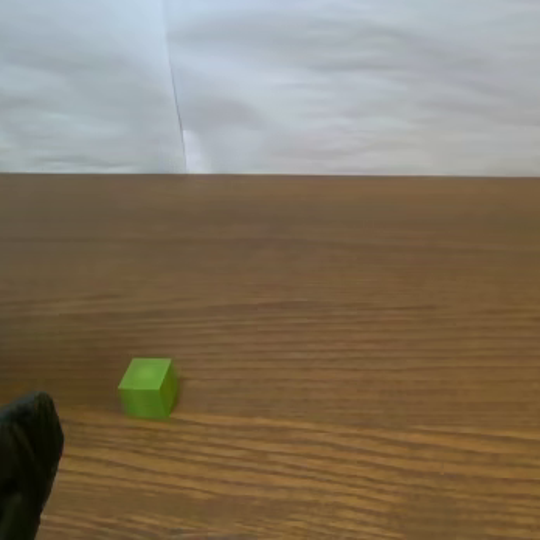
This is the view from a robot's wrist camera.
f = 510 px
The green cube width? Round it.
3 cm
